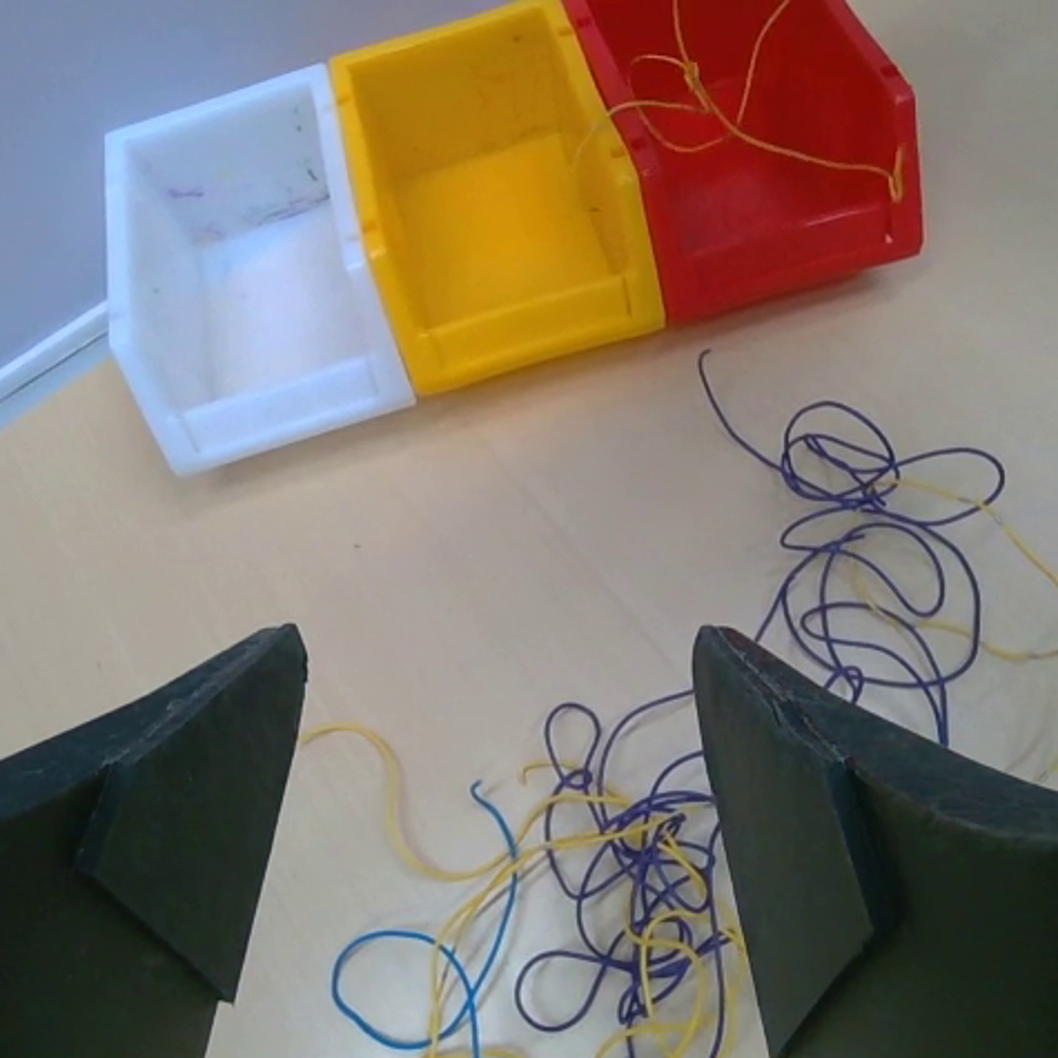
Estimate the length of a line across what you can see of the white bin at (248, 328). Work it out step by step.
Physical size ~ 12.2 cm
Edge pixels: (110, 307), (360, 241)
Size in pixels = sqrt((360 - 110)**2 + (307 - 241)**2) = 259 px
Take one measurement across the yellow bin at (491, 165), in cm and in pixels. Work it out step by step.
Physical size ~ 12.0 cm
Edge pixels: (364, 229), (628, 154)
Size in pixels = sqrt((628 - 364)**2 + (229 - 154)**2) = 274 px
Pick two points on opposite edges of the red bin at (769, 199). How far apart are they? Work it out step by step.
Physical size ~ 11.9 cm
Edge pixels: (635, 161), (902, 75)
Size in pixels = sqrt((902 - 635)**2 + (161 - 75)**2) = 281 px
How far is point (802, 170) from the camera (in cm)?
44.8
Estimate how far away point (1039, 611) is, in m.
0.348
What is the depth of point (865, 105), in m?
0.380
